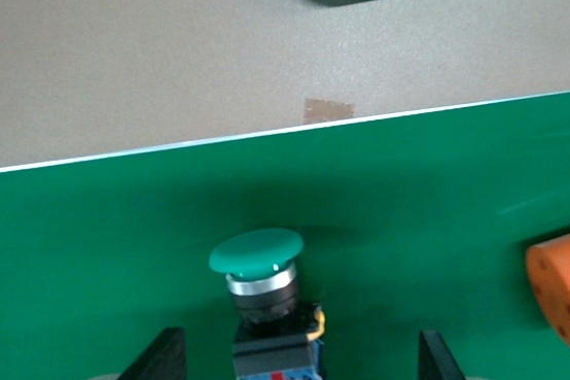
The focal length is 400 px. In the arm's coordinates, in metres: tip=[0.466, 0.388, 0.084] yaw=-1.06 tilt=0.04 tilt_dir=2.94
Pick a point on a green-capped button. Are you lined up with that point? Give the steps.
Green-capped button: at (270, 333)
Where the gripper would land: (305, 340)
Error right in the image: about -0.014 m
Error up in the image: about 0.006 m
Image right, in the arm's axes = (cos(yaw), sin(yaw)) = (cos(-1.06), sin(-1.06)) = (0.489, -0.872)
Image up, in the arm's axes = (-sin(yaw), cos(yaw)) = (0.872, 0.489)
Move = error right * image right + error up * image up = -0.014 * (0.489, -0.872) + 0.006 * (0.872, 0.489) = (-0.002, 0.015) m
Goal = tip + move = (0.466, 0.388) + (-0.002, 0.015) = (0.464, 0.403) m
Distance to move = sqrt((-0.002)^2 + 0.015^2) = 0.015 m
Lined up (within 0.02 m)? 0.015 < 0.02, so yes
